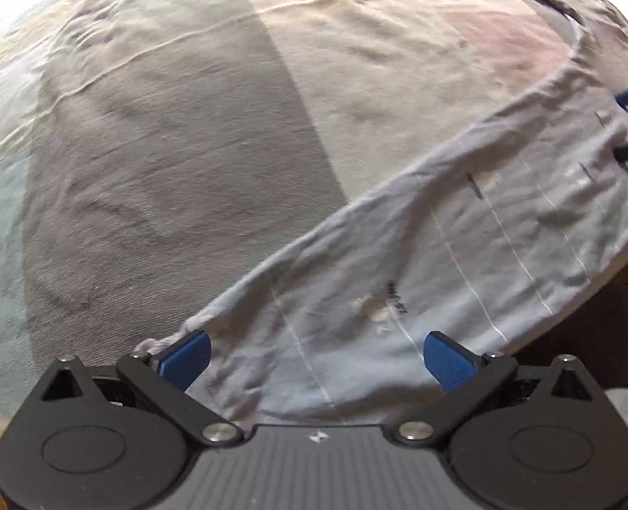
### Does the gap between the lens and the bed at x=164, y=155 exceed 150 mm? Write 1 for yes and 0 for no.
1

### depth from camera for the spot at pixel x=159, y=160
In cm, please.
Looking through the camera, the spot at pixel x=159, y=160 is about 20.5 cm away.

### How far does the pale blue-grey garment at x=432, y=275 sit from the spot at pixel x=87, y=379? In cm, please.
The pale blue-grey garment at x=432, y=275 lies at a distance from the spot at pixel x=87, y=379 of about 17.5 cm.

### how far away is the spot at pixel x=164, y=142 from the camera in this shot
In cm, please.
The spot at pixel x=164, y=142 has a depth from the camera of 20.9 cm.

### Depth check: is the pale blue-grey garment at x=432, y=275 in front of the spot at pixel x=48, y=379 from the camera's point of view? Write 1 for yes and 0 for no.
0

